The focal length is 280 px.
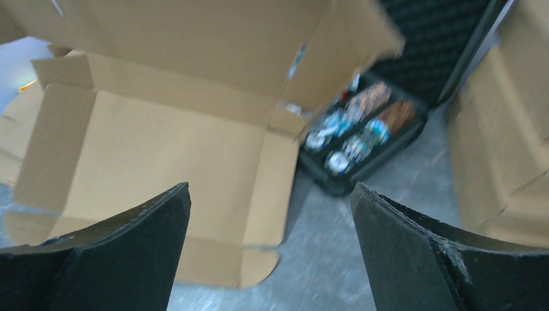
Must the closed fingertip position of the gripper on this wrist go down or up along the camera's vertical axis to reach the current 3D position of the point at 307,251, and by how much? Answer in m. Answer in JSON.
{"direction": "down", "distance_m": 0.119}

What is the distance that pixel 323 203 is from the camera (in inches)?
17.21

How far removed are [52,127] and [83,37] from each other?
0.13 metres

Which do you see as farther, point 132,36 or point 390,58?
point 390,58

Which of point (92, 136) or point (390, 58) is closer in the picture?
point (92, 136)

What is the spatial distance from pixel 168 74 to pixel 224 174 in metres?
0.16

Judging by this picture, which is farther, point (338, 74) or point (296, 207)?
point (296, 207)

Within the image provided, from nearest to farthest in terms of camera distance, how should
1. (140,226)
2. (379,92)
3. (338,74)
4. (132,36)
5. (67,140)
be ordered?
(140,226) → (338,74) → (132,36) → (67,140) → (379,92)

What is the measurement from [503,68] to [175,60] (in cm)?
39.0

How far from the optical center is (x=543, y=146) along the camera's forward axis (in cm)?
26.9

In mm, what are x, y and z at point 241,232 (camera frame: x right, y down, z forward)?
(-47, 114, 419)

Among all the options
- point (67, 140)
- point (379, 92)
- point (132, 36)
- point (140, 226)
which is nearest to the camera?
point (140, 226)

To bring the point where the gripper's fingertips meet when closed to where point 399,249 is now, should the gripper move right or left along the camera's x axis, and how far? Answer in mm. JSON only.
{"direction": "right", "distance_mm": 44}

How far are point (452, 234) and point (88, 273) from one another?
0.10 metres

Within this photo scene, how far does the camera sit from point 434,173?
17.42 inches

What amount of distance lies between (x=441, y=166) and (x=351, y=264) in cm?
22.2

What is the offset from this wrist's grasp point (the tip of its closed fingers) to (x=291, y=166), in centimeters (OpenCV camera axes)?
(2.9, -0.1, 26.9)

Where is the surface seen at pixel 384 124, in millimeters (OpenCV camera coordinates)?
(169, -49, 424)

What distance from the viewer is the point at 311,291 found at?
37.0 centimetres

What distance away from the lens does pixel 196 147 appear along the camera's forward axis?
41.9 cm

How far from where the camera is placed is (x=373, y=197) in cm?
11.9

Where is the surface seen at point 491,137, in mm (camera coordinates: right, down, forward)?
(261, -23, 332)

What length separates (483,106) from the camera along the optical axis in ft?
1.15

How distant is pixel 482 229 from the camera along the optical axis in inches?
13.25

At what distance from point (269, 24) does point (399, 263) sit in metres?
0.24

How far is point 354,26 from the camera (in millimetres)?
217

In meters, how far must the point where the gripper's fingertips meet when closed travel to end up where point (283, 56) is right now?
0.19
